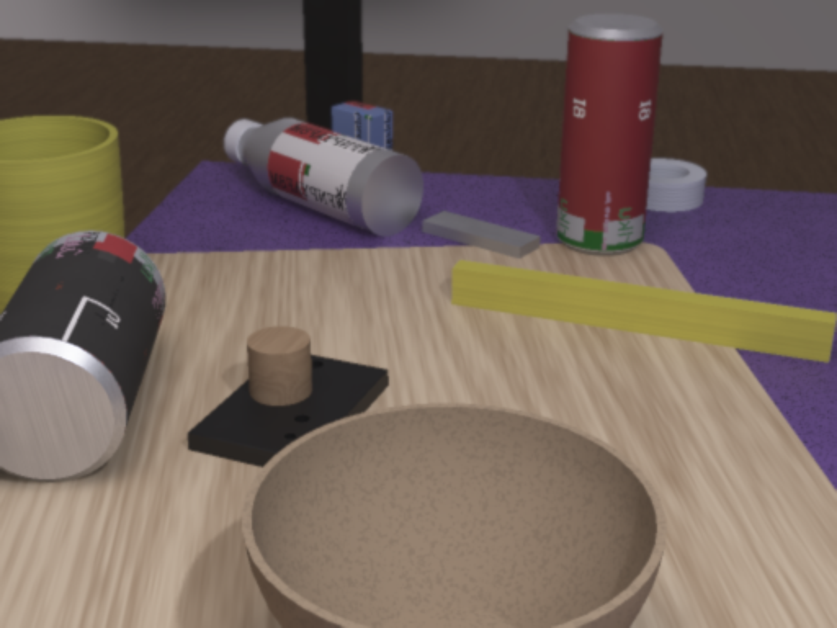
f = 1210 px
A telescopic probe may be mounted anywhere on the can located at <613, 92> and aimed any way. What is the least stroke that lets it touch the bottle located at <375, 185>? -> Around 3.4 inches
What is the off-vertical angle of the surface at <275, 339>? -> Around 90°
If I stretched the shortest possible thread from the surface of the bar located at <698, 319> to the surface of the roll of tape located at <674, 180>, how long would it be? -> Around 7.0 inches
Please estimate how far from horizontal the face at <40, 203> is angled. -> Around 89°
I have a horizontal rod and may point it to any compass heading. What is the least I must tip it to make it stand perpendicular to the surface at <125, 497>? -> Around 90°
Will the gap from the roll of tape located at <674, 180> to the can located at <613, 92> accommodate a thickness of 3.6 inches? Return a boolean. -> False
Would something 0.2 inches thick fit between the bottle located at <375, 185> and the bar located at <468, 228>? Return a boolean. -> True
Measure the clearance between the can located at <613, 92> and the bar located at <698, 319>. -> Around 3.1 inches
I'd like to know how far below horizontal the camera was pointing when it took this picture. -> Around 25°
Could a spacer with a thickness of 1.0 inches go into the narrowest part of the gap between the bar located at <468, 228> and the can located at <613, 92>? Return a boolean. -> False
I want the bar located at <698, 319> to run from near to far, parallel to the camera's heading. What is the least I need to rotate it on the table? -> Around 71°
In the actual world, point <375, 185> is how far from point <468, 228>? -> Around 2.5 inches
